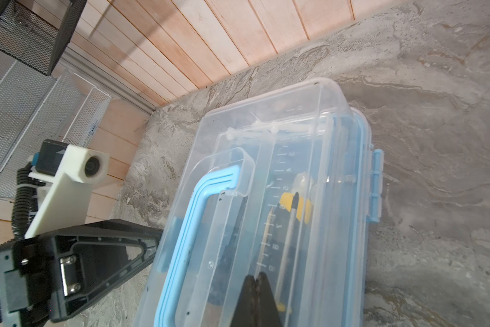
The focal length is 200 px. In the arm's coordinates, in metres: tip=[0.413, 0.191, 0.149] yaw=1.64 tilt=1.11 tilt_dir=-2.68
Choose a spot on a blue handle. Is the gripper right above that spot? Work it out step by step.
Blue handle: pixel (220, 180)
Where the gripper would land: (335, 287)
Gap right in the image ≈ -0.037 m
Gap up in the image ≈ 0.068 m
Image right, in the arm's axes = (cos(yaw), sin(yaw)) = (cos(1.64), sin(1.64)) = (-0.069, 0.998)
Image up, in the arm's axes = (-sin(yaw), cos(yaw)) = (-0.998, -0.069)
Move = gap right × image right + gap up × image up = -0.037 × (-0.069, 0.998) + 0.068 × (-0.998, -0.069) = (-0.065, -0.042) m
Goal = tip + move = (0.413, 0.191) + (-0.065, -0.042) = (0.348, 0.149) m
Distance to move = √((-0.065)² + (-0.042)²) = 0.077 m
Lined up (within 0.02 m)? 0.077 ≥ 0.02, so no
